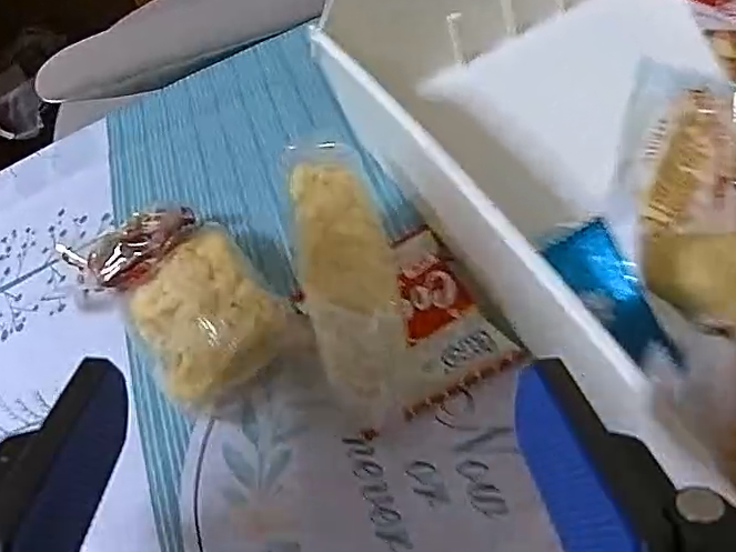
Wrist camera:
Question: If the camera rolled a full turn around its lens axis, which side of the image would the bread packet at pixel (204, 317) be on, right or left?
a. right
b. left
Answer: b. left

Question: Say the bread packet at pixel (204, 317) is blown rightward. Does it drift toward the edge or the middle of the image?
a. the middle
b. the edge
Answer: a. the middle

